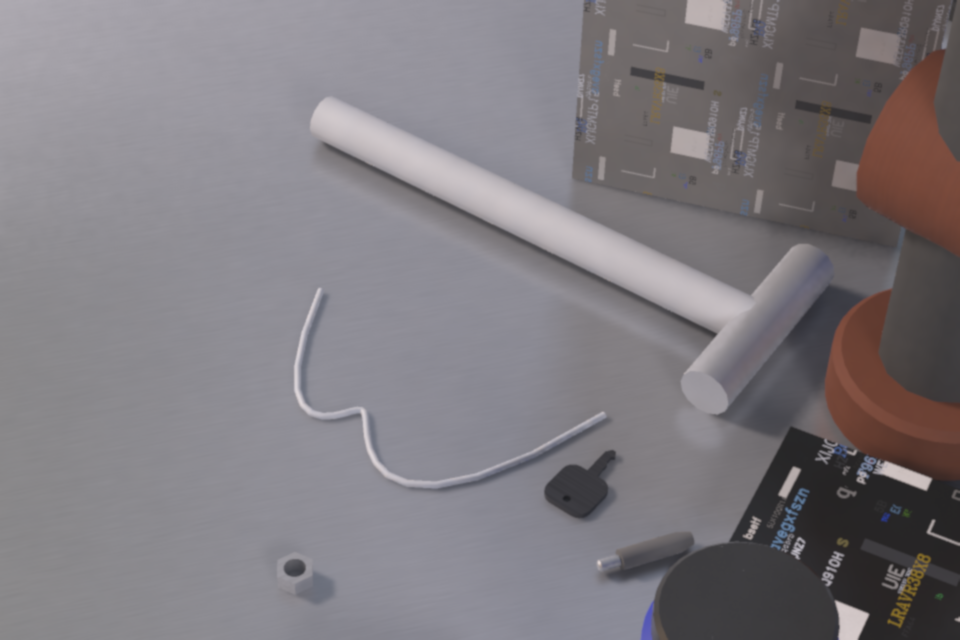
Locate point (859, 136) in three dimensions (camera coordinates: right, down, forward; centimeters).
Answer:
(19.4, -9.4, 109.7)

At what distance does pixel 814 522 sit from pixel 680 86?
0.254 m

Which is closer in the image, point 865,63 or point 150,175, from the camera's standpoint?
point 865,63

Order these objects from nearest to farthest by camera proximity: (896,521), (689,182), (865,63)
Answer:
(896,521), (865,63), (689,182)

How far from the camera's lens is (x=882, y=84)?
3.509 ft

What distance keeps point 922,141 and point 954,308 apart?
0.089 m

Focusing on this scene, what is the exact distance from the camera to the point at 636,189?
116.7cm

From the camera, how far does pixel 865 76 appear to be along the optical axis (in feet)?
3.508

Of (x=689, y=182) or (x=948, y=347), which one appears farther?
(x=689, y=182)

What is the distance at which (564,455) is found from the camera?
103.7 cm

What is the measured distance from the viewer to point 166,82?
122.6 cm

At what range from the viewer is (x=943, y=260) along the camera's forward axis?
959 millimetres

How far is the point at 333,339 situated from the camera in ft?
3.568

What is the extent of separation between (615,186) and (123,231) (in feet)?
0.875

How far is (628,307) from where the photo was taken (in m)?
1.108

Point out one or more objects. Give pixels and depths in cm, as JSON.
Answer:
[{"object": "key", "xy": [579, 487], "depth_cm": 101.9}, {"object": "plug", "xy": [648, 551], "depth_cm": 98.6}]

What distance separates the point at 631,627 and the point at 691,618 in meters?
0.175

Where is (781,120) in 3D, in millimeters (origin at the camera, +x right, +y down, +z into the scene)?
(156, -103, 1104)
